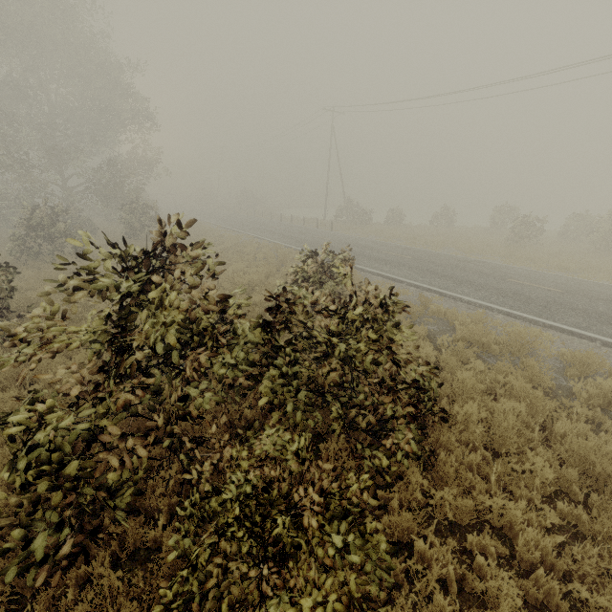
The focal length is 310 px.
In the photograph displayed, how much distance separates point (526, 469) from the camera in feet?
15.4

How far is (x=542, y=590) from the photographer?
132 inches

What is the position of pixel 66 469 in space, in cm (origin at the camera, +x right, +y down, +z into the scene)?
(-230, 158, 294)

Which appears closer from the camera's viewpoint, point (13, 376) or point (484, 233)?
point (13, 376)

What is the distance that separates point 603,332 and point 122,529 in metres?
12.2

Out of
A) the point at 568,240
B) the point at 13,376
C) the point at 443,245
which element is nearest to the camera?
the point at 13,376

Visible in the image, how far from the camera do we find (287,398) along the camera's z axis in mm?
3871

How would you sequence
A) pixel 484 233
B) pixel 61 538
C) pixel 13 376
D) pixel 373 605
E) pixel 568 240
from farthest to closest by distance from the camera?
pixel 484 233 > pixel 568 240 > pixel 13 376 > pixel 61 538 > pixel 373 605

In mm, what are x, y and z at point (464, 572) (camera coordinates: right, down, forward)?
(1783, 3000, 3447)

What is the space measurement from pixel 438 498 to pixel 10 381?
823 centimetres

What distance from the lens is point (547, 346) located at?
822cm

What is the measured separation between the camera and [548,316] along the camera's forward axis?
998cm

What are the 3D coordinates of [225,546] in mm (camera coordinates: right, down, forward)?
(-591, 1759, 2238)

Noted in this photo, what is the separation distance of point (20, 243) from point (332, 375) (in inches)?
758

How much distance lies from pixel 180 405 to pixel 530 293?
1342 cm

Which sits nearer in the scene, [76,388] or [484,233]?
[76,388]

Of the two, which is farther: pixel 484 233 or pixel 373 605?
pixel 484 233

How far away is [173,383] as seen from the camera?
136 inches

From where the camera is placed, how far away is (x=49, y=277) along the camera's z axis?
12992mm

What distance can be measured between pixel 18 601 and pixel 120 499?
1320mm
